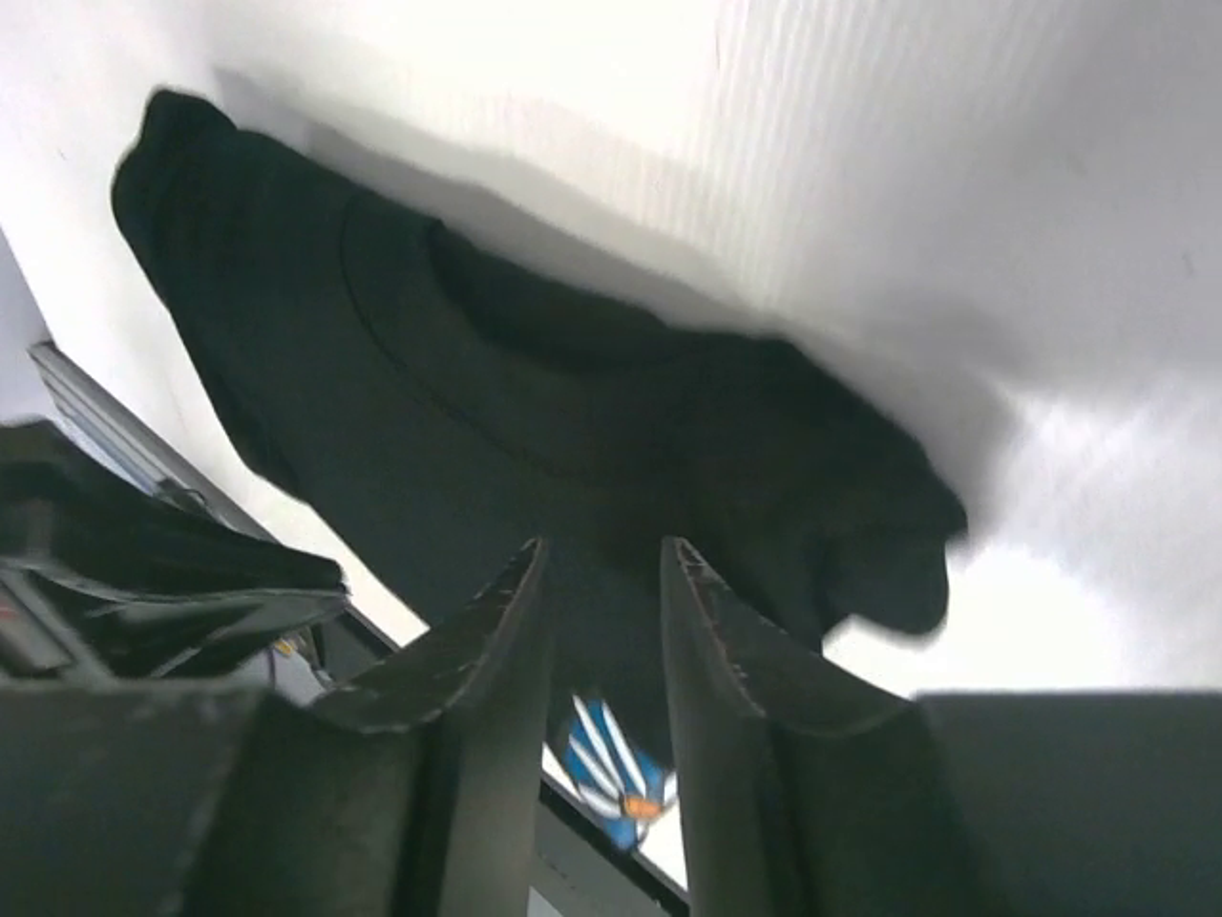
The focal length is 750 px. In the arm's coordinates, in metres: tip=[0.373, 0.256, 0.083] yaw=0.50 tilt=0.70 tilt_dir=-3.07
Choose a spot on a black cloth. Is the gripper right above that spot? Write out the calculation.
Black cloth: pixel (461, 405)
Where the gripper would land: (703, 472)
Gap right in the picture ≈ -0.063 m
Gap up in the picture ≈ 0.003 m
Picture right, in the arm's axes = (cos(yaw), sin(yaw)) = (cos(0.50), sin(0.50)) = (0.878, 0.479)
Picture up, in the arm's axes = (-sin(yaw), cos(yaw)) = (-0.479, 0.878)
Move = gap right × picture right + gap up × picture up = -0.063 × (0.878, 0.479) + 0.003 × (-0.479, 0.878) = (-0.057, -0.028) m
Target = tip + move = (0.373, 0.256) + (-0.057, -0.028) = (0.316, 0.228) m
Distance to move = √((-0.057)² + (-0.028)²) = 0.064 m
Lined up (within 0.02 m)? 0.064 ≥ 0.02, so no
